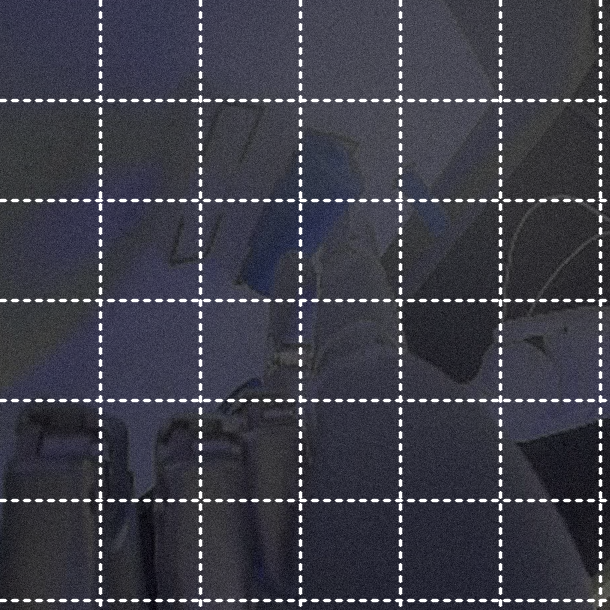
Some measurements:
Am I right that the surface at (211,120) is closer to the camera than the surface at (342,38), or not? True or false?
True
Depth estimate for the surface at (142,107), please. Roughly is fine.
Somewhere near 10 cm.
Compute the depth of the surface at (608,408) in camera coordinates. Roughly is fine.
Its depth is about 30 cm.
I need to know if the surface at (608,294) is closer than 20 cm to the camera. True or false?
False
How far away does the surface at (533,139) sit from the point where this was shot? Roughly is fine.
Roughly 54 cm.
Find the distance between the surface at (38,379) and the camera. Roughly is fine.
Somewhere near 13 cm.
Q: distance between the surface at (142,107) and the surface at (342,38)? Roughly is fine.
Estimated: 8 cm.
